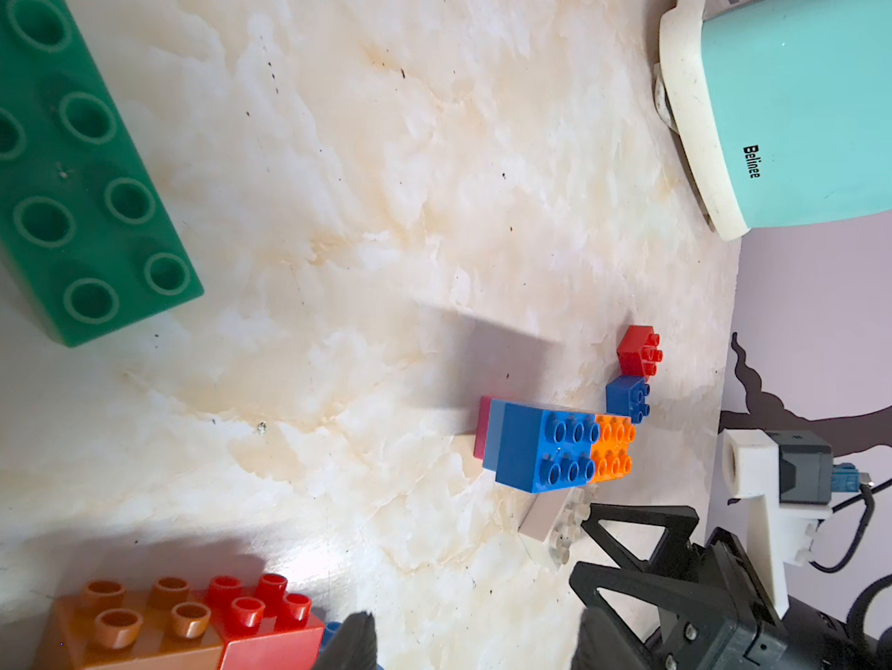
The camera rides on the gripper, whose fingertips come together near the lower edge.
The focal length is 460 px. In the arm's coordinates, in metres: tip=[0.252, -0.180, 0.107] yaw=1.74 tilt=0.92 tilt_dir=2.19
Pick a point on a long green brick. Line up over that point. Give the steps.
Long green brick: pixel (24, 153)
Where the gripper would land: (260, 521)
Error right in the picture: about -0.053 m
Error up in the picture: about 0.092 m
Picture right, in the arm's axes = (cos(yaw), sin(yaw)) = (cos(1.74), sin(1.74)) = (-0.168, 0.986)
Picture up, in the arm's axes = (-sin(yaw), cos(yaw)) = (-0.986, -0.168)
Move = error right * picture right + error up * picture up = -0.053 * (-0.168, 0.986) + 0.092 * (-0.986, -0.168) = (-0.082, -0.068) m
Target = tip + move = (0.252, -0.180) + (-0.082, -0.068) = (0.170, -0.248) m
Length of the move = sqrt((-0.082)^2 + (-0.068)^2) = 0.107 m
Lined up already (within 0.02 m)? 0.107 >= 0.02, so no
